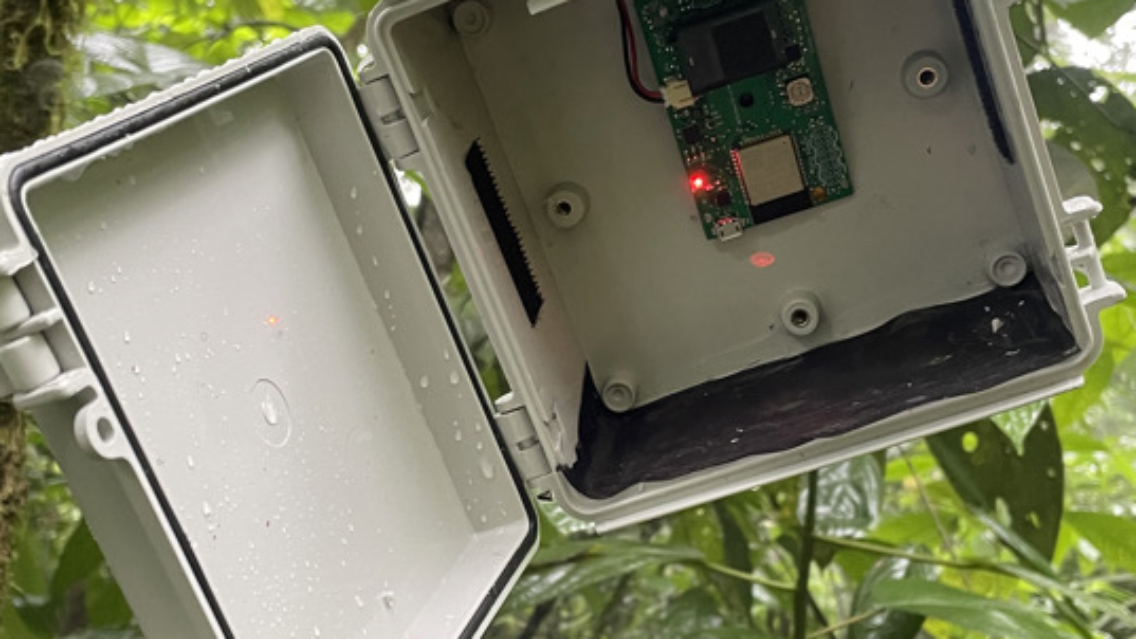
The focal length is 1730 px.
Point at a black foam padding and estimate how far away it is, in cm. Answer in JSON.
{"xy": [821, 392], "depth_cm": 43.5}
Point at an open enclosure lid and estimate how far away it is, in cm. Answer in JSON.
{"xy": [284, 407], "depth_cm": 37.4}
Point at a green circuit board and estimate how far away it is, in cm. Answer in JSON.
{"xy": [743, 89], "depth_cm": 43.0}
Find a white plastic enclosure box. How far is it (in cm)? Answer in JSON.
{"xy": [790, 290], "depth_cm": 45.2}
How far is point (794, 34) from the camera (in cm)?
43.4
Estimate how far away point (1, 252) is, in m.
0.295
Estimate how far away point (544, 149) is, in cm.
45.6
